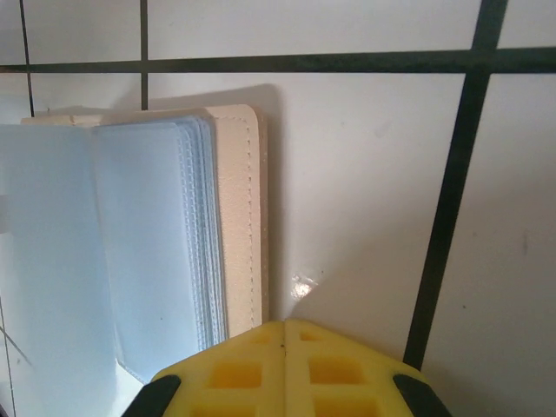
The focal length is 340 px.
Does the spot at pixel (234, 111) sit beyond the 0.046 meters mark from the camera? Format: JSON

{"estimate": true}

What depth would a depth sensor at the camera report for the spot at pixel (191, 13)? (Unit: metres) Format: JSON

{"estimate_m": 0.097}

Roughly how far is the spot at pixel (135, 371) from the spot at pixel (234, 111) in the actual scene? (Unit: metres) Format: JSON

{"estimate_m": 0.111}

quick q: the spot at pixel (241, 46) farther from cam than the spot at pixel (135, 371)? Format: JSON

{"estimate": false}

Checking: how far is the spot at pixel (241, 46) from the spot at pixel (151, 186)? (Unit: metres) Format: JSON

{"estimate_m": 0.048}

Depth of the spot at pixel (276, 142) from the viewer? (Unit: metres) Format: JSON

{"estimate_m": 0.086}

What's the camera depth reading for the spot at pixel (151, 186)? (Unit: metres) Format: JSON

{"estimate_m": 0.103}

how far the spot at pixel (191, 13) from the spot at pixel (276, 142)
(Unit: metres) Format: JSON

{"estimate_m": 0.048}

